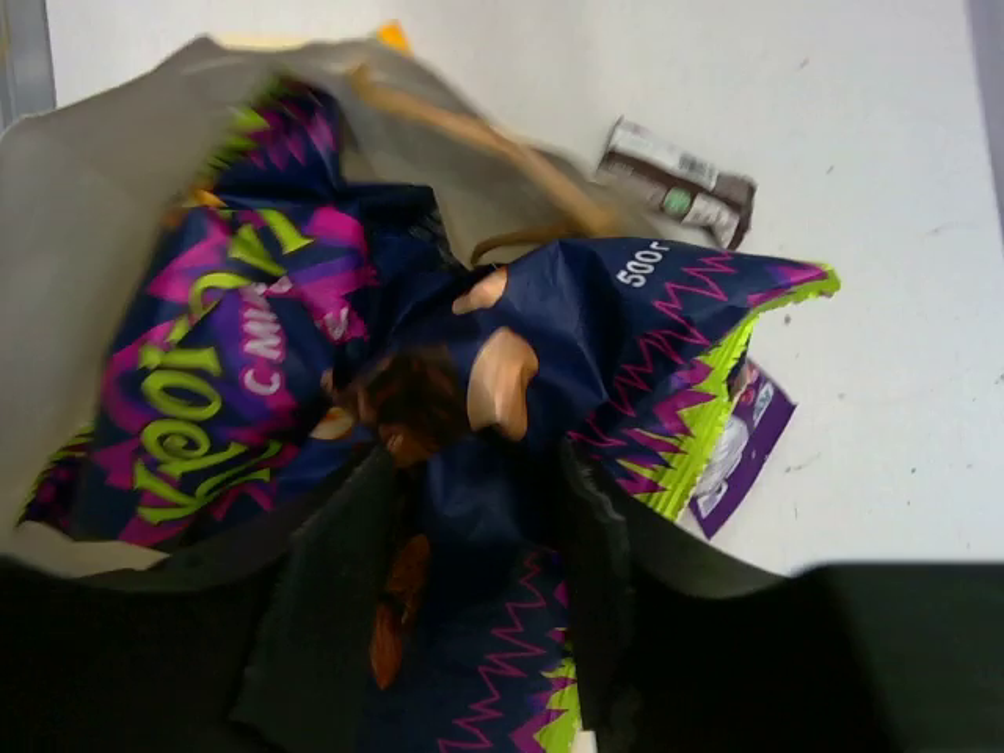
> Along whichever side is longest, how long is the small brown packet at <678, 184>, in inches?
4.6
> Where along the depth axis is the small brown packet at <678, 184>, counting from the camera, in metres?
0.429
